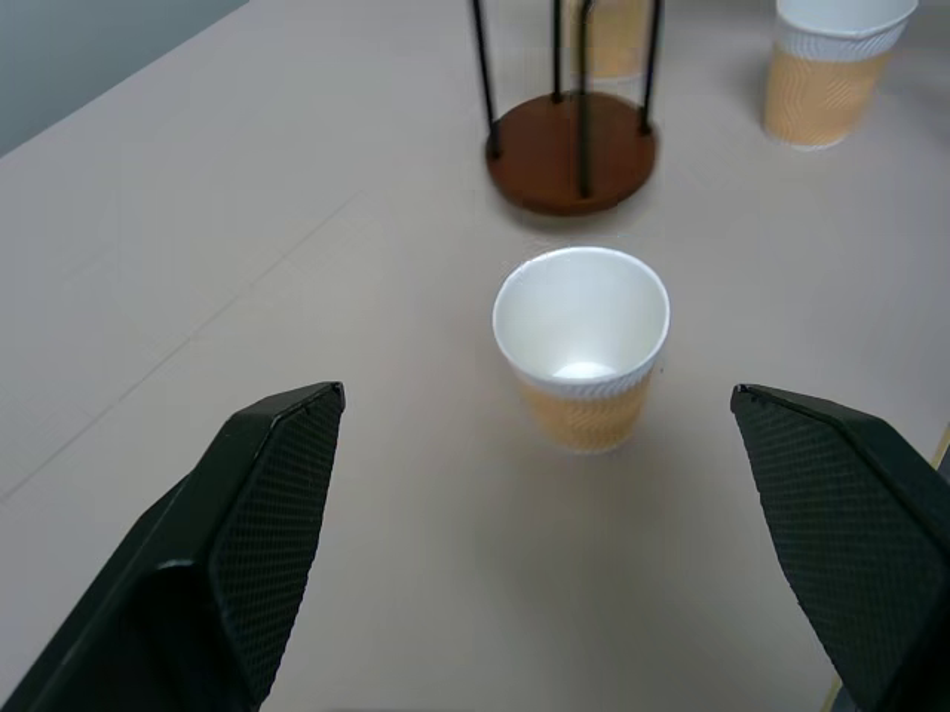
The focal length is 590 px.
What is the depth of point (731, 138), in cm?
40.3
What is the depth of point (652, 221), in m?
0.375
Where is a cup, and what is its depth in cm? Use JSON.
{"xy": [582, 312], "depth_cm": 28.5}
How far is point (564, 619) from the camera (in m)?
0.254
